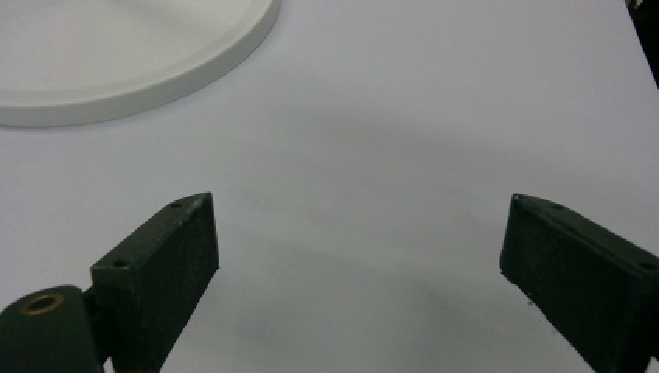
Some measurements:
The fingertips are 18 millimeters off the table.
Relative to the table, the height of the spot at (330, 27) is 0 millimeters.
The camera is 116 millimeters above the table.
